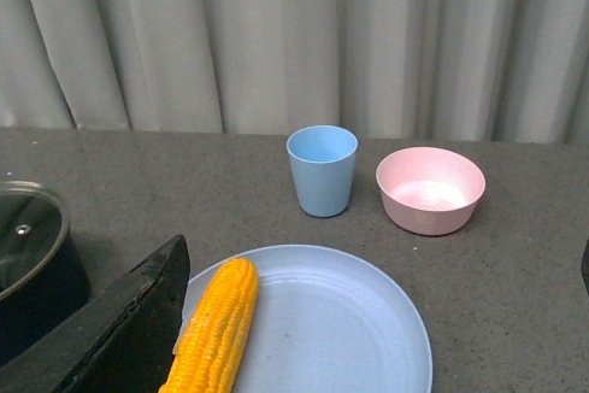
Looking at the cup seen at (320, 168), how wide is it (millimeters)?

66 mm

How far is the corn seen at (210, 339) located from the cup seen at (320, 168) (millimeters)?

202 mm

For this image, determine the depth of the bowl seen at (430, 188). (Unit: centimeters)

57.6 cm

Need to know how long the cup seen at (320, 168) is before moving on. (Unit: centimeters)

10.5 cm

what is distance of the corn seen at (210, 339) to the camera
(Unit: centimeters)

34.5 cm

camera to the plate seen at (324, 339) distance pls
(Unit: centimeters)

39.7 cm

